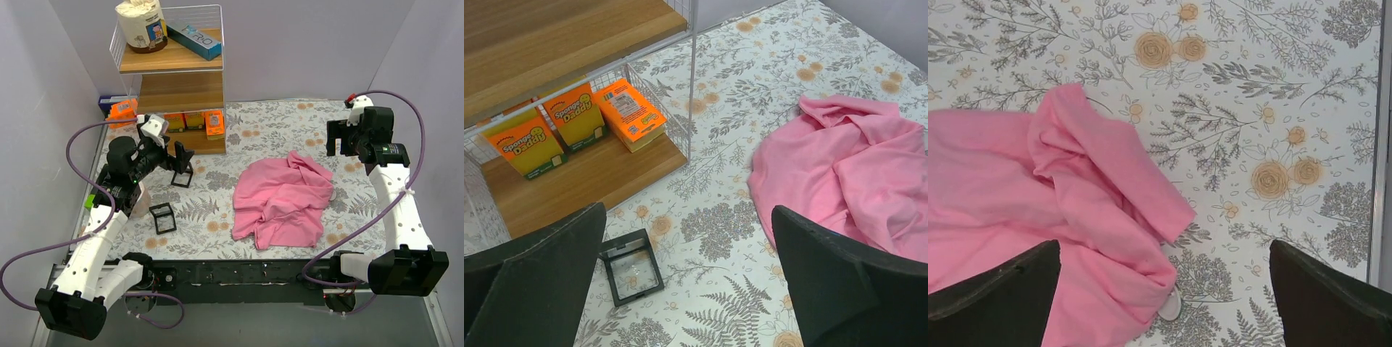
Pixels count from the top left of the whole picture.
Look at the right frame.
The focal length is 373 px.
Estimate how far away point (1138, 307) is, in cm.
35.0
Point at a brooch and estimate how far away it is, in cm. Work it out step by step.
Location: (1171, 305)
Edge pixels: (1164, 320), (1180, 295)
Apparent span = √((1180 − 1164)² + (320 − 295)²) = 30 px
Real span ≈ 3.0 cm
Depth = focal length × real span / apparent span = 373 × 3.0 / 30 = 37.3 cm
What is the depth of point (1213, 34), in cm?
39.0
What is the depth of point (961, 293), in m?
0.090
